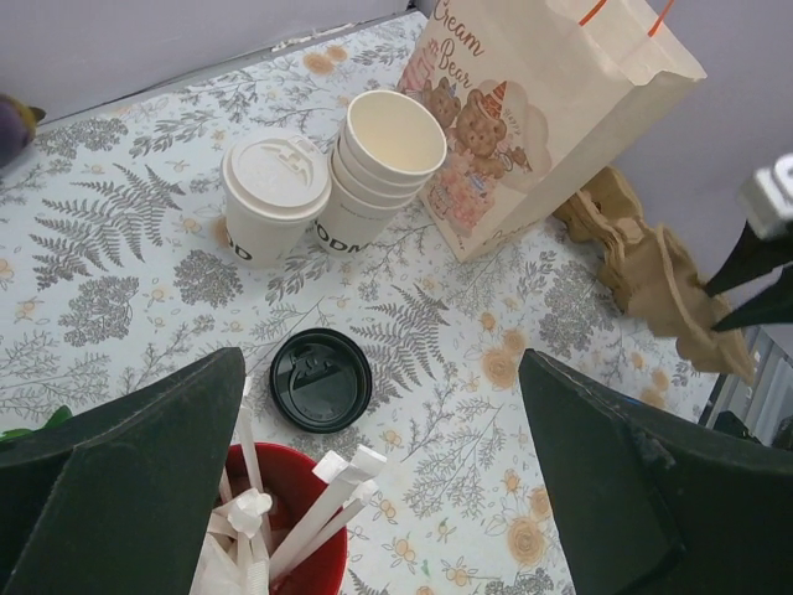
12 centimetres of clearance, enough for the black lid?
yep
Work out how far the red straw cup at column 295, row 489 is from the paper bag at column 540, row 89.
About 36.7 centimetres apart.
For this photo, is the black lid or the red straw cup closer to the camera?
The closer one is the red straw cup.
